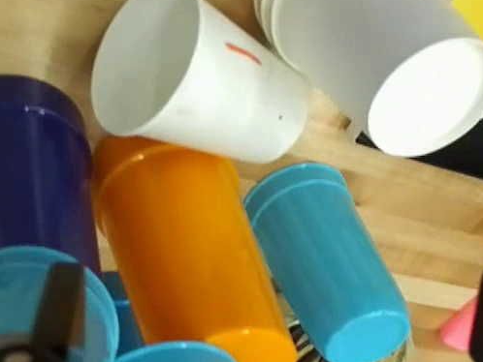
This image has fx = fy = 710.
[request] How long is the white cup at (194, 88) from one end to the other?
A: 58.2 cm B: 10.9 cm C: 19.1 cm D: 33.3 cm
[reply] B
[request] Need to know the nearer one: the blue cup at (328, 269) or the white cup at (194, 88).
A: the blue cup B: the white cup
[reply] B
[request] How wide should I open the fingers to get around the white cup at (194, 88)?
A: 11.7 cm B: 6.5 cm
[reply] B
